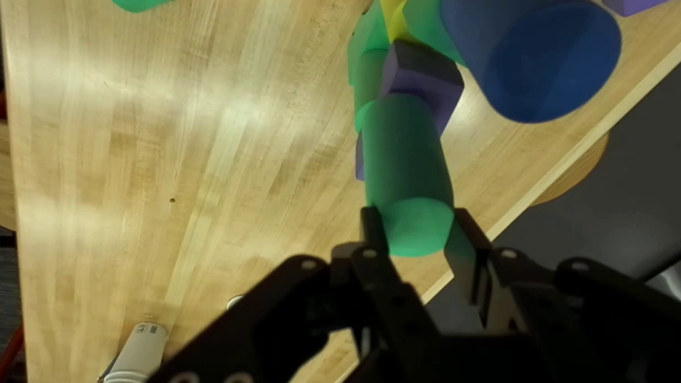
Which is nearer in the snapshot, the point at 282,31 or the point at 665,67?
the point at 282,31

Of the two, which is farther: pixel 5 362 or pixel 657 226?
pixel 657 226

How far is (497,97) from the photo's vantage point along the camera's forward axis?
0.414ft

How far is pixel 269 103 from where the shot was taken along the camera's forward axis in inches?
16.95

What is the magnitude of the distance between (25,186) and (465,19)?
566 millimetres

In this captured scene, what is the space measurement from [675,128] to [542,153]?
1505mm

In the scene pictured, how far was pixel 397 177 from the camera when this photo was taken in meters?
0.159

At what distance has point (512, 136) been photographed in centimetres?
45.6

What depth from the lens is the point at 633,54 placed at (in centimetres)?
39.6

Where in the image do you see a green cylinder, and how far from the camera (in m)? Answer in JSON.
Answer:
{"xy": [407, 158], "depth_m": 0.165}

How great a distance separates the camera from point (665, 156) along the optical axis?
1.626m

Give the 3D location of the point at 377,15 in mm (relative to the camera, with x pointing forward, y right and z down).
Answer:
(300, 27, -130)

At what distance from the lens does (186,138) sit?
459 mm

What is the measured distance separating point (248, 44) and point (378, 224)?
0.302m

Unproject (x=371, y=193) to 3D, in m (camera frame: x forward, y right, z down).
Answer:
(0.164, 0.013, 0.001)

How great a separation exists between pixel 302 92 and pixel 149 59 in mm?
152

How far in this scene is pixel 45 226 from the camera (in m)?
0.548

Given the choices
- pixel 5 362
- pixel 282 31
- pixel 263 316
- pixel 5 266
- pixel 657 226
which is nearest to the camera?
pixel 263 316
